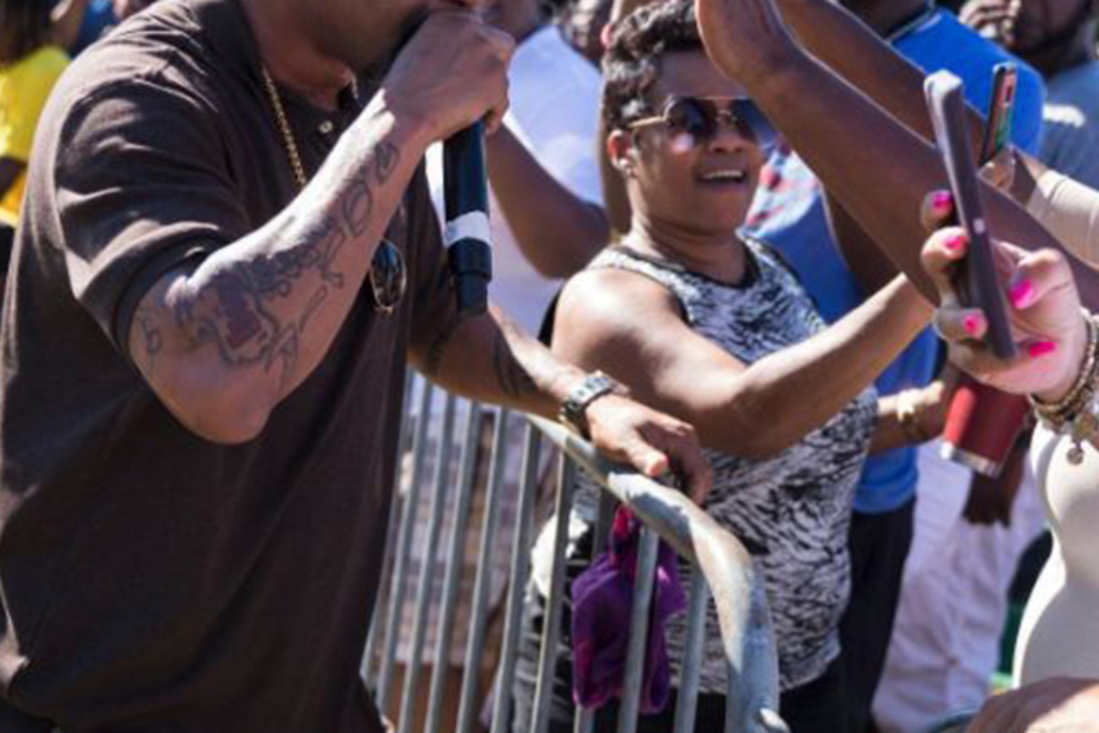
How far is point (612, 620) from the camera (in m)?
2.85
